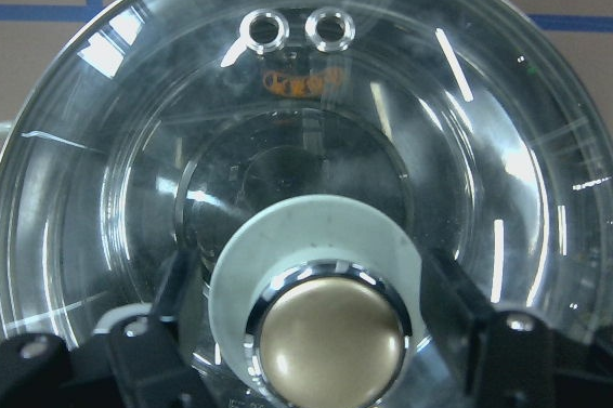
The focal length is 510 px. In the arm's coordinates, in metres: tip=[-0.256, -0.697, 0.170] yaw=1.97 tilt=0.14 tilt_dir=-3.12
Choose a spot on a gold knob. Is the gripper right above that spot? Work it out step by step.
Gold knob: pixel (329, 331)
Spot straight below the gripper: (311, 275)
Error right in the picture ≈ 0.002 m
Error up in the picture ≈ -0.005 m
Picture right, in the arm's axes = (cos(yaw), sin(yaw)) = (cos(1.97), sin(1.97)) = (-0.389, 0.921)
Picture up, in the arm's axes = (-sin(yaw), cos(yaw)) = (-0.921, -0.389)
Move = error right * picture right + error up * picture up = 0.002 * (-0.389, 0.921) + (-0.005) * (-0.921, -0.389) = (0.004, 0.004) m
Goal = tip + move = (-0.256, -0.697) + (0.004, 0.004) = (-0.252, -0.693) m
Distance to move = sqrt(0.004^2 + 0.004^2) = 0.006 m
Lined up (within 0.02 m)? 0.006 < 0.02, so yes
